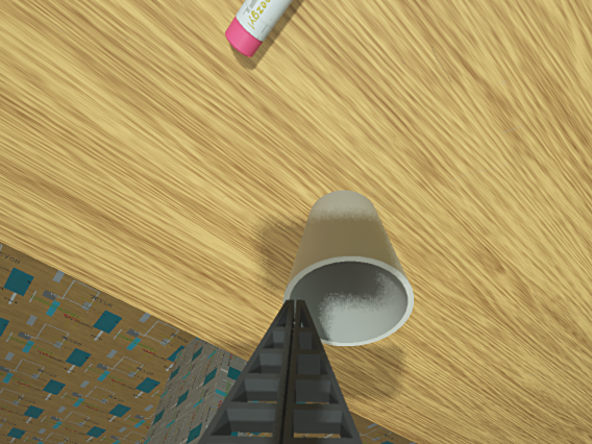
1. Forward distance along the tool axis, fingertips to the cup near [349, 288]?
5.4 cm.
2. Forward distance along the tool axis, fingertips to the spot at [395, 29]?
8.8 cm.
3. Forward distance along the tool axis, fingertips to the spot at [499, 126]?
9.0 cm.
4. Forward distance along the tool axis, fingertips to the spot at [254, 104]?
9.0 cm.
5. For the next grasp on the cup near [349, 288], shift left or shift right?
Right.
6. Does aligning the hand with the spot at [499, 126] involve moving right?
Yes.
